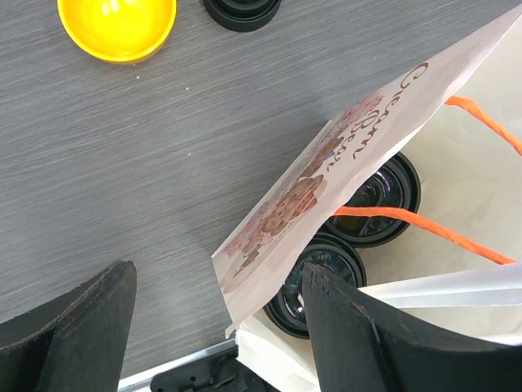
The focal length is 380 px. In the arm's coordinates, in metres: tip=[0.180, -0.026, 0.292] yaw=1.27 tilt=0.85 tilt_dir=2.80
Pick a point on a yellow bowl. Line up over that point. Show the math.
Yellow bowl: at (120, 26)
Going straight down, the gripper lands at: (210, 230)
Gap right in the picture ≈ -0.094 m
Gap up in the picture ≈ 0.217 m
Picture right, in the arm's axes = (cos(yaw), sin(yaw)) = (cos(1.27), sin(1.27)) = (0.296, 0.955)
Picture up, in the arm's axes = (-sin(yaw), cos(yaw)) = (-0.955, 0.296)
Move = gap right × picture right + gap up × picture up = -0.094 × (0.296, 0.955) + 0.217 × (-0.955, 0.296) = (-0.235, -0.026) m
Target = tip + move = (0.180, -0.026) + (-0.235, -0.026) = (-0.055, -0.052) m
Length of the move = √((-0.235)² + (-0.026)²) = 0.236 m
Lined up before moving (within 0.02 m)? 0.236 ≥ 0.02, so no
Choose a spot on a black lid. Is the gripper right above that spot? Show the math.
Black lid: at (239, 10)
Going straight down, the gripper lands at: (210, 230)
Gap right in the picture ≈ 0.029 m
Gap up in the picture ≈ 0.228 m
Picture right, in the arm's axes = (cos(yaw), sin(yaw)) = (cos(1.27), sin(1.27)) = (0.296, 0.955)
Picture up, in the arm's axes = (-sin(yaw), cos(yaw)) = (-0.955, 0.296)
Move = gap right × picture right + gap up × picture up = 0.029 × (0.296, 0.955) + 0.228 × (-0.955, 0.296) = (-0.209, 0.095) m
Target = tip + move = (0.180, -0.026) + (-0.209, 0.095) = (-0.029, 0.069) m
Length of the move = √((-0.209)² + 0.095²) = 0.230 m
Lined up (within 0.02 m)? 0.230 ≥ 0.02, so no
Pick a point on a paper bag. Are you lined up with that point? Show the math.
Paper bag: at (475, 179)
Going straight down, the gripper lands at: (210, 230)
Gap right in the picture ≈ 0.209 m
Gap up in the picture ≈ 0.047 m
Picture right, in the arm's axes = (cos(yaw), sin(yaw)) = (cos(1.27), sin(1.27)) = (0.296, 0.955)
Picture up, in the arm's axes = (-sin(yaw), cos(yaw)) = (-0.955, 0.296)
Move = gap right × picture right + gap up × picture up = 0.209 × (0.296, 0.955) + 0.047 × (-0.955, 0.296) = (0.017, 0.214) m
Target = tip + move = (0.180, -0.026) + (0.017, 0.214) = (0.197, 0.188) m
Length of the move = √(0.017² + 0.214²) = 0.215 m
Lined up (within 0.02 m)? 0.215 ≥ 0.02, so no
